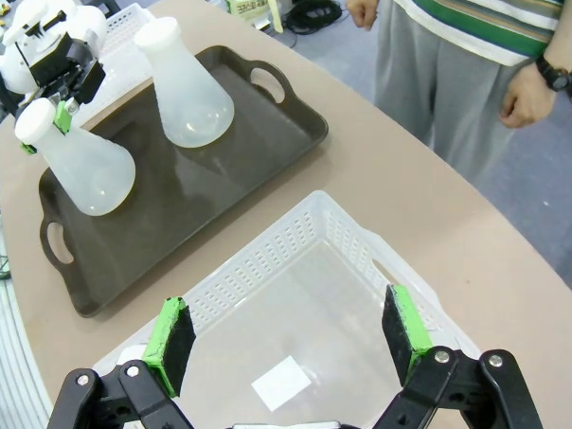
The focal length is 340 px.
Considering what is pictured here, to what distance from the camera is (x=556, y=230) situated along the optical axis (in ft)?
3.798

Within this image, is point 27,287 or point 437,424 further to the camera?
point 27,287

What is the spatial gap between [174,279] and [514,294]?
392 millimetres

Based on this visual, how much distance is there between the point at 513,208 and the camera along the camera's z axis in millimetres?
1234

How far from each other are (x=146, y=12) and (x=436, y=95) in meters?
0.605

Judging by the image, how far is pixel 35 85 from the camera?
362 millimetres

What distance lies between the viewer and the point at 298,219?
0.328m

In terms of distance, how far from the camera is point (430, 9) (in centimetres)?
46.1

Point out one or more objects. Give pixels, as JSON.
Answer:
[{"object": "dark watch", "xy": [553, 73]}]

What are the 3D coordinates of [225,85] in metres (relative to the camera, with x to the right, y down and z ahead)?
(-0.094, -0.203, 0.510)

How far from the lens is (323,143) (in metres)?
0.436

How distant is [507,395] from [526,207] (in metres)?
1.517

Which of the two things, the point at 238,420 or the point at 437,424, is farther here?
the point at 238,420

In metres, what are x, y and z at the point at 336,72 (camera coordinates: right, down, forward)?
(0.262, -0.733, 1.659)

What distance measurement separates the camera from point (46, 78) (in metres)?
0.337

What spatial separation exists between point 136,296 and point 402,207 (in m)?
0.333

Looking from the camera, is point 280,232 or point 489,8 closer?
point 280,232

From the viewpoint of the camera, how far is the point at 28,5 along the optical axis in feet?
0.914
